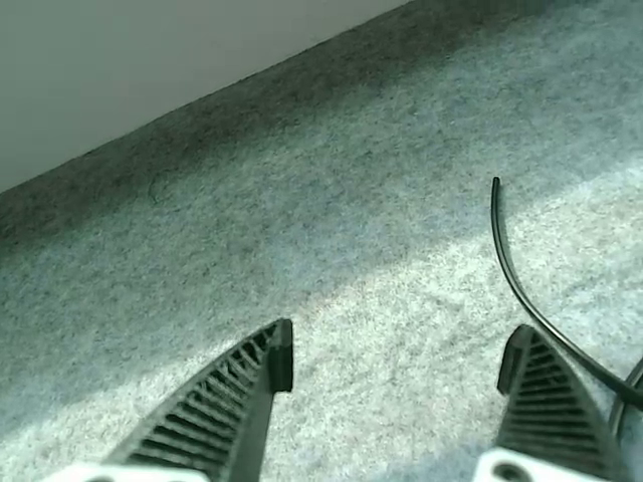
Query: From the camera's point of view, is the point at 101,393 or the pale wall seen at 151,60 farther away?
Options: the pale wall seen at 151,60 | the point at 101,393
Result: the pale wall seen at 151,60
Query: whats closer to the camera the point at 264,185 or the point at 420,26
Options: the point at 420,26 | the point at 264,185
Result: the point at 264,185
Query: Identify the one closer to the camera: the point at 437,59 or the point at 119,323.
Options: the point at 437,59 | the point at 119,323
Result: the point at 119,323
